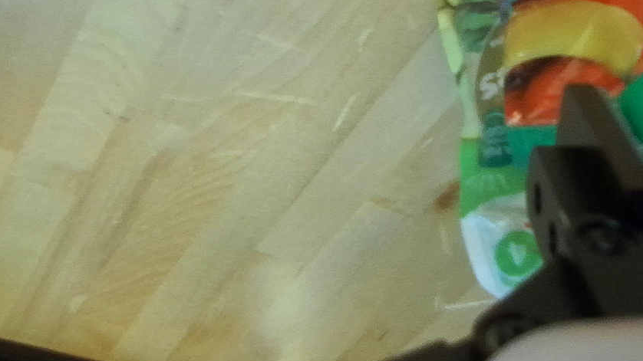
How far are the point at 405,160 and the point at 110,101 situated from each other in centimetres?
12.5

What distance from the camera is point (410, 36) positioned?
0.985 feet

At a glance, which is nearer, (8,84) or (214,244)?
(8,84)

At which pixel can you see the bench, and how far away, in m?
(25, 35), 0.295 m

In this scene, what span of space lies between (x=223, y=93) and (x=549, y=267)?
211 mm

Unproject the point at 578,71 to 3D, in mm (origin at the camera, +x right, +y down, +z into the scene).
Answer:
(61, -26, 185)

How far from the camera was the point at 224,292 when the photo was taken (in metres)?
0.411

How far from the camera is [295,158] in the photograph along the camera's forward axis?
344 mm

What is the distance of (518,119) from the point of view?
196mm

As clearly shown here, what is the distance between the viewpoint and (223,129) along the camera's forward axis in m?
0.332

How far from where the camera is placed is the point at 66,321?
1.387ft

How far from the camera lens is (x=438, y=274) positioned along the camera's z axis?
40.8 centimetres

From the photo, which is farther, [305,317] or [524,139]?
[305,317]

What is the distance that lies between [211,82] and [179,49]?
19 millimetres

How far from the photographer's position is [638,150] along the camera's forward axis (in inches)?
5.61

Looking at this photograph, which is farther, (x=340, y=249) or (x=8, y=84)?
(x=340, y=249)

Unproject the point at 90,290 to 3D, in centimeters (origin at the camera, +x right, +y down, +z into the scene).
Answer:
(-11.2, 5.4, 40.6)

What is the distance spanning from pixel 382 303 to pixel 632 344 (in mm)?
337
